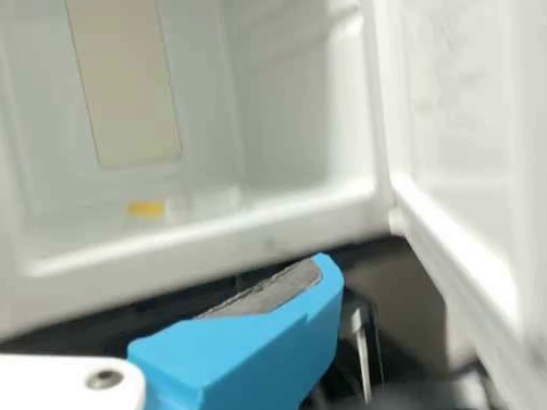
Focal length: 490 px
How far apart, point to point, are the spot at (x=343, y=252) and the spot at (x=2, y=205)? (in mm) 247 mm or so.
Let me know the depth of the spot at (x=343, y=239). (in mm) 394 mm.
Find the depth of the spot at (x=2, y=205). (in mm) Roughly 297 mm from the viewpoint.
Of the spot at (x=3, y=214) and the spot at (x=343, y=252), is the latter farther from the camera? yes
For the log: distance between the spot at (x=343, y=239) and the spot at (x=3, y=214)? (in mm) 243 mm
